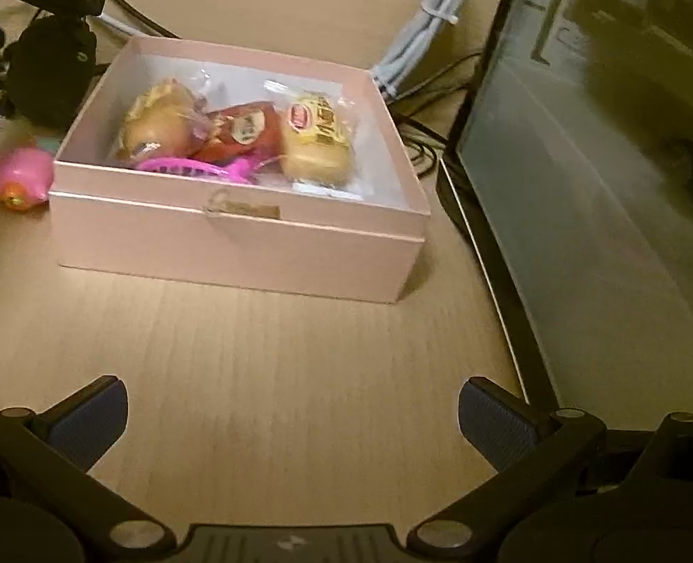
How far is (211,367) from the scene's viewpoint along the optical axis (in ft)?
0.790

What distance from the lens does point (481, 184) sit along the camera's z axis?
1.169ft

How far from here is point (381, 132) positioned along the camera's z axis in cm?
35.3

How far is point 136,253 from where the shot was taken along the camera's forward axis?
0.852 feet

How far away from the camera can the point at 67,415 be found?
0.300 feet

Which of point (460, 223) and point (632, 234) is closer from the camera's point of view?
point (632, 234)

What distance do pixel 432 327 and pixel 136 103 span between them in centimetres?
24.4

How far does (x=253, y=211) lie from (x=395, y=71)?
234 millimetres

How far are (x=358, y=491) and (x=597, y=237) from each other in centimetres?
15.8

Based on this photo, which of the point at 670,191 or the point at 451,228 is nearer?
the point at 670,191

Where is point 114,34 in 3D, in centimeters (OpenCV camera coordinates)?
(-20.6, -22.4, 40.5)

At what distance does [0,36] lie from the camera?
0.309 m

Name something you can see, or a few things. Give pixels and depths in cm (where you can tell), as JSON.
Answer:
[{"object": "dark computer case", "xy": [670, 100]}, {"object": "coiled grey cable", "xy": [432, 16]}, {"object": "pink open box", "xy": [229, 240], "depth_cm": 26.2}, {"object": "pink comb", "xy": [208, 169]}, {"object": "pink toy", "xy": [22, 181], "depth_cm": 26.0}]

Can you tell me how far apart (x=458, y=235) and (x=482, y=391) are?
0.274 meters

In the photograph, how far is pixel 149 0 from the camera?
391 mm

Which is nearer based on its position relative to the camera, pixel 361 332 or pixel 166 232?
pixel 166 232

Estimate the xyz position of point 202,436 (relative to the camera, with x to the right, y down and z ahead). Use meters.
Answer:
(-0.060, 0.067, 0.212)

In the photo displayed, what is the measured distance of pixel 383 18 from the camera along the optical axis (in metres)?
0.419
